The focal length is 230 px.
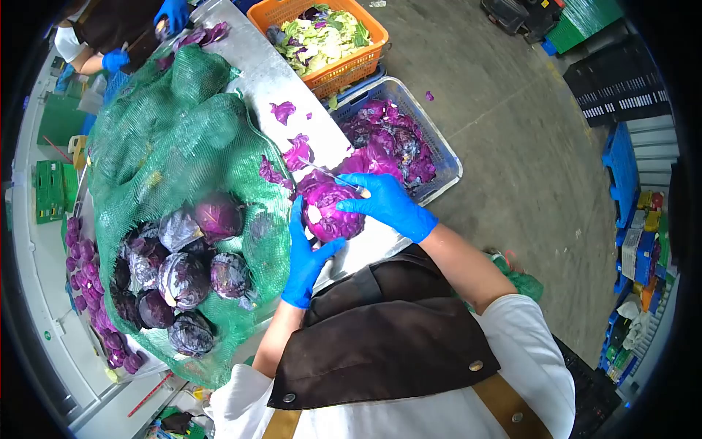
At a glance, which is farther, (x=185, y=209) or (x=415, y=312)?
(x=185, y=209)

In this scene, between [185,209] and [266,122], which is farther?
[266,122]

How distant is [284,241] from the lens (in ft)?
1.598

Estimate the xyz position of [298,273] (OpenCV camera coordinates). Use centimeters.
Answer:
(-7.3, 9.7, 35.6)

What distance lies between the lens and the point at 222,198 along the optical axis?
0.436m

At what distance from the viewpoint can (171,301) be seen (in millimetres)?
345

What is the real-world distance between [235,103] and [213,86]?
0.142 m

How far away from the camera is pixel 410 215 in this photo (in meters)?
0.350

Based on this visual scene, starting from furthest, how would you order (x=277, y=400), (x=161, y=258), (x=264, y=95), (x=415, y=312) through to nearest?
(x=264, y=95)
(x=161, y=258)
(x=415, y=312)
(x=277, y=400)

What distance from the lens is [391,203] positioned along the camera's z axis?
1.156 ft

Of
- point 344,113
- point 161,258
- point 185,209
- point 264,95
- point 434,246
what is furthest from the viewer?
point 344,113

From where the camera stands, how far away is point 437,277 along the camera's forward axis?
38.3 cm

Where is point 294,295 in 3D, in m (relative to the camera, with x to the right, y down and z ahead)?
(-0.081, 0.134, 0.352)

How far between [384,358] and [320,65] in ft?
3.103

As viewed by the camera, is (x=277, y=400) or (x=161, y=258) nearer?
(x=277, y=400)

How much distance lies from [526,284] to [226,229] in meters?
1.239

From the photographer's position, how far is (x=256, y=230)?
492mm

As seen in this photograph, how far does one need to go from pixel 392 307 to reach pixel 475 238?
4.014 feet

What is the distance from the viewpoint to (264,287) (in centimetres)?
48.4

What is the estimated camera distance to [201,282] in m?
0.399

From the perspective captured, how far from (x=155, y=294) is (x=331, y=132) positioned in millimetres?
656

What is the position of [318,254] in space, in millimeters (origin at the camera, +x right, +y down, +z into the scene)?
(-40, 64, 361)

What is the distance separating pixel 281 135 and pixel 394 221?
0.345 meters
